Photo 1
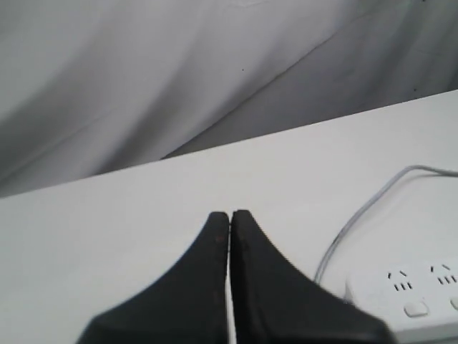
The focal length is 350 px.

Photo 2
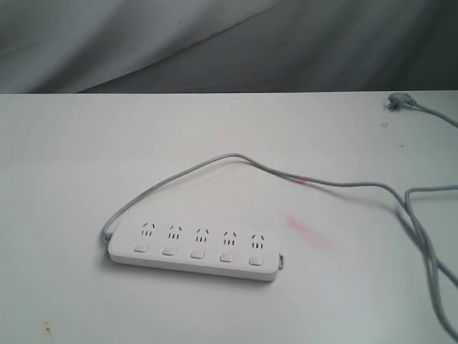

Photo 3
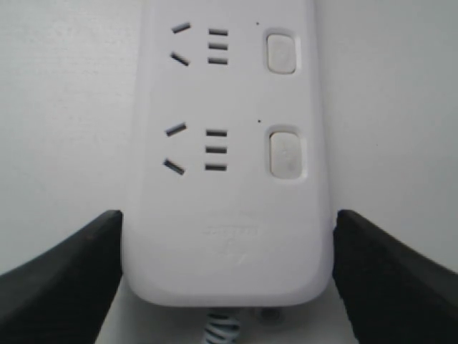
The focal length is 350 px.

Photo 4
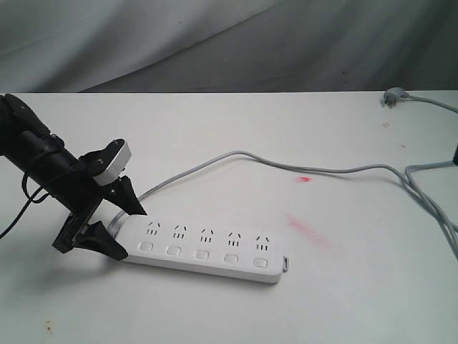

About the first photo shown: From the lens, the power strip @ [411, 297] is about 0.327 m away.
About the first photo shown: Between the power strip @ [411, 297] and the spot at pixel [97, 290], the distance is 0.357 m.
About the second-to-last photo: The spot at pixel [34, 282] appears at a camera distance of 0.075 m.
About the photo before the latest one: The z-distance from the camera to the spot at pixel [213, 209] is 0.111 m.
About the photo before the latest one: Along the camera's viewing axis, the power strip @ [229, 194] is 0.113 m out.
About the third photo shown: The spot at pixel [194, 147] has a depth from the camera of 0.118 m.
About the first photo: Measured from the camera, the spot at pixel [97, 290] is 0.448 m away.
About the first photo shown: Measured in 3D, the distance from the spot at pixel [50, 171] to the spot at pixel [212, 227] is 0.918 m.
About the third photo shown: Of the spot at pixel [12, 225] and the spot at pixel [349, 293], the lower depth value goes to the spot at pixel [349, 293].
